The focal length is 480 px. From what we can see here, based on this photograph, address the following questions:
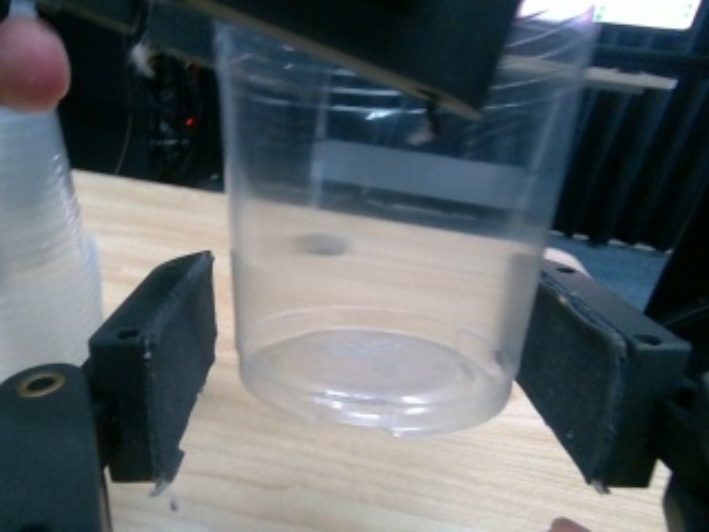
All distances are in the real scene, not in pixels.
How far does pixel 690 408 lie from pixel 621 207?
2.32 metres

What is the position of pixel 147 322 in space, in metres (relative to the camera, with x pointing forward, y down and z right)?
(0.075, 0.009, -0.033)

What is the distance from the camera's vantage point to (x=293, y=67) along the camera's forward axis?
3.16 inches

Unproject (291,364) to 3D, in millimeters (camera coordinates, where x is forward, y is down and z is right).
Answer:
(101, 21, -14)

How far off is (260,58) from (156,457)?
0.07 meters

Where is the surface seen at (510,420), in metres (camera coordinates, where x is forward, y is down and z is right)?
(0.276, 0.086, 0.086)

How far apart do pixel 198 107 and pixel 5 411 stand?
2168 mm

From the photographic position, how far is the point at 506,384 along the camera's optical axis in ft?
0.29

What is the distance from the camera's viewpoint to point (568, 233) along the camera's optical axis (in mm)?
2222

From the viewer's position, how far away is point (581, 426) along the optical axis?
0.271ft

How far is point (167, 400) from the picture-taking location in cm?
7.8

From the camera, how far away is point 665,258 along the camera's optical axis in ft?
7.14

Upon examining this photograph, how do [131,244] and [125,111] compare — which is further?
[125,111]

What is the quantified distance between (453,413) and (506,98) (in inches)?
2.47

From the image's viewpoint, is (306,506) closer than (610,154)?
Yes

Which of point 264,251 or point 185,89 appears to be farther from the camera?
point 185,89

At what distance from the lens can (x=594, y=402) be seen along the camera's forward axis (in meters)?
0.08

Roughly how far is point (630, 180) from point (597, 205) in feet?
0.51

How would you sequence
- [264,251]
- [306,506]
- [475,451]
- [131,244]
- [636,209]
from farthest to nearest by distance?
[636,209] → [131,244] → [475,451] → [306,506] → [264,251]

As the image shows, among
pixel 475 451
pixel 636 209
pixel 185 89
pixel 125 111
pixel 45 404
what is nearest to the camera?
pixel 45 404

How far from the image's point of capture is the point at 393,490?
22.2cm

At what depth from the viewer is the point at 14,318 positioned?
0.16 metres

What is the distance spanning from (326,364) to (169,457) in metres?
0.04
